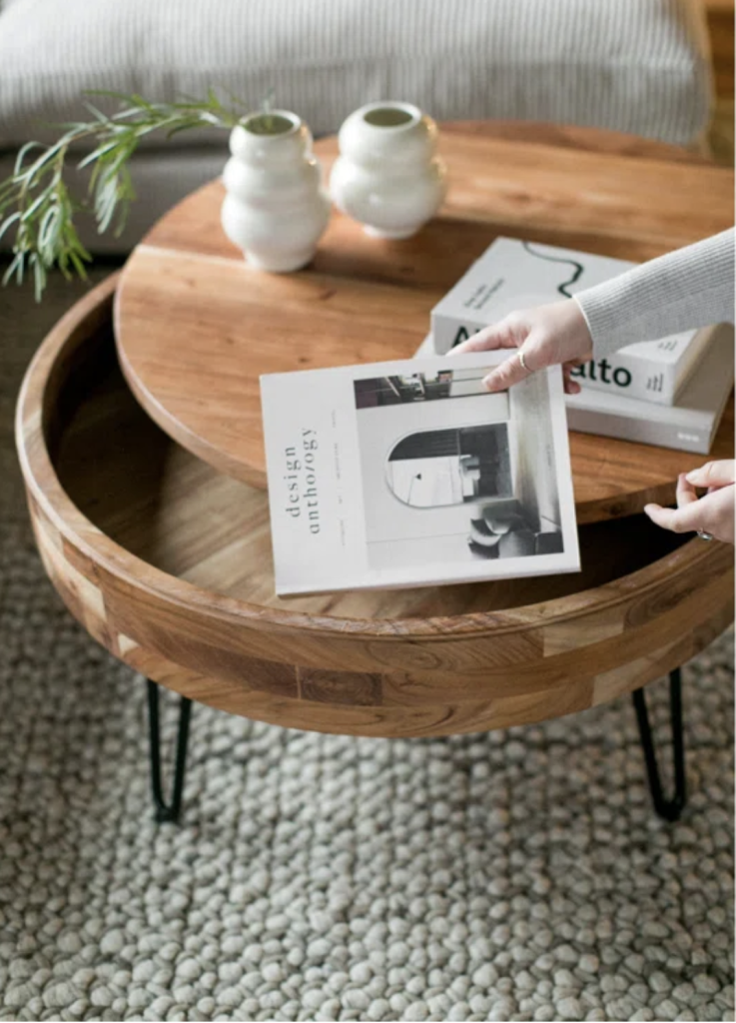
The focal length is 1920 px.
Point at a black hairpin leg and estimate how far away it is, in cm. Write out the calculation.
Location: (678, 750)
Edge pixels: (668, 819), (669, 672)
Span in the image = sqrt((669 - 668)**2 + (819 - 672)**2) = 147 px
Physical span ~ 16.2 cm
Depth = focal length * physical span / span in the image = 1920 * 16.2 / 147 = 211.6 cm
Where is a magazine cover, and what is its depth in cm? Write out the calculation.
Location: (417, 475)
Edge pixels: (270, 475), (570, 478)
Span in the image = sqrt((570 - 270)**2 + (478 - 475)**2) = 300 px
Physical span ~ 28.1 cm
Depth = focal length * physical span / span in the image = 1920 * 28.1 / 300 = 179.8 cm
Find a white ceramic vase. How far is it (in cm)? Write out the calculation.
Location: (274, 193)
Edge pixels: (270, 113), (280, 272)
Span in the image = sqrt((280 - 270)**2 + (272 - 113)**2) = 159 px
Physical span ~ 17.7 cm
Depth = focal length * physical span / span in the image = 1920 * 17.7 / 159 = 213.7 cm
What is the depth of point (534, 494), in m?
1.778
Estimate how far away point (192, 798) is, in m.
2.190
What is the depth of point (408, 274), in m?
2.172
